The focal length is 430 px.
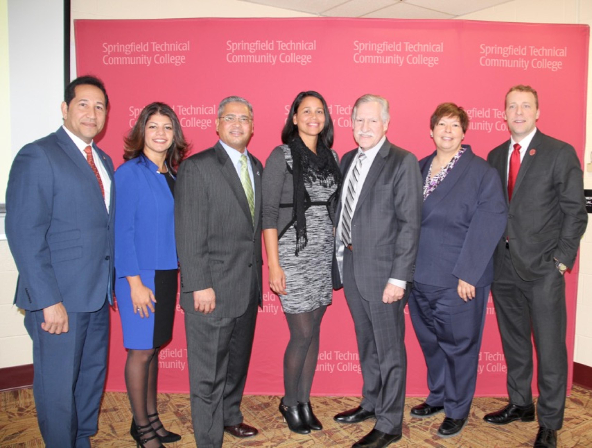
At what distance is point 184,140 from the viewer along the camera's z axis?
2457mm

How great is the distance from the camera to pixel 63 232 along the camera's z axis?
6.61 feet

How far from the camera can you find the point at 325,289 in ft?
8.36

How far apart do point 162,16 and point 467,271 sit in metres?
3.52

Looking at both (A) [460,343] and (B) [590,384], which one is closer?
(A) [460,343]

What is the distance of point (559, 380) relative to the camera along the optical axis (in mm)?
2514

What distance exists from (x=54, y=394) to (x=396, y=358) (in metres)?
1.76

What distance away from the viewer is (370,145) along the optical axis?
8.02ft

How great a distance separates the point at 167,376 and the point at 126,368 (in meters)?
0.99

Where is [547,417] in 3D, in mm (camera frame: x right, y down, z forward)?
(1479, 1136, 2518)

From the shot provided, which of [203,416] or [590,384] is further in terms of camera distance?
[590,384]

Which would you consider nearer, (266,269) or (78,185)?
(78,185)

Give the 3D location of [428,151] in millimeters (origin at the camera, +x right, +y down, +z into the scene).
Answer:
(973, -535, 3143)

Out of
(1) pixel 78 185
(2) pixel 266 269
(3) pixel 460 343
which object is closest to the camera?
(1) pixel 78 185

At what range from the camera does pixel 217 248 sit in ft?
7.18

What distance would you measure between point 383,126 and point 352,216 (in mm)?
553

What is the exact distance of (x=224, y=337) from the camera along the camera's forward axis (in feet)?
7.34

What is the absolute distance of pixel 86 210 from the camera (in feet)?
6.77

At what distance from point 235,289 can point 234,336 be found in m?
0.36

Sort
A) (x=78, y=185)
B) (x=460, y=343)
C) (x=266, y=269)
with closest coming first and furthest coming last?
1. (x=78, y=185)
2. (x=460, y=343)
3. (x=266, y=269)

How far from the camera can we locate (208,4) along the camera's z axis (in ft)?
13.8

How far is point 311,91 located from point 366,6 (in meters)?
2.44

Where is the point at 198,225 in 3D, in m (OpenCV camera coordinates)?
(-0.48, 0.01, 2.11)
